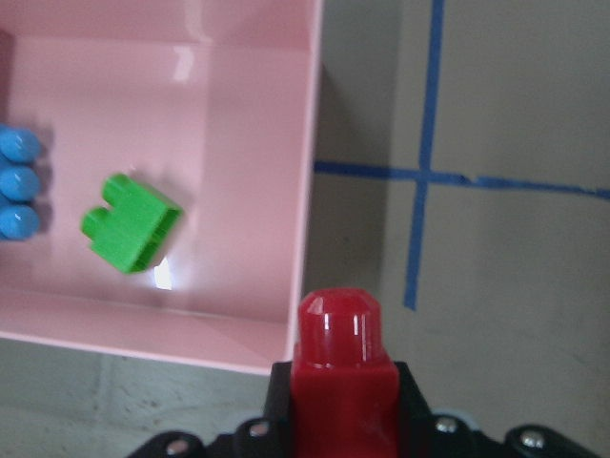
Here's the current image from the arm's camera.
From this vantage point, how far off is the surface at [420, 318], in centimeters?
34.6 centimetres
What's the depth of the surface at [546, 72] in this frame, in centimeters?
34.1 centimetres
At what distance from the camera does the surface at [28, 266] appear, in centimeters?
38.2 centimetres
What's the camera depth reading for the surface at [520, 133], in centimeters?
34.2 centimetres
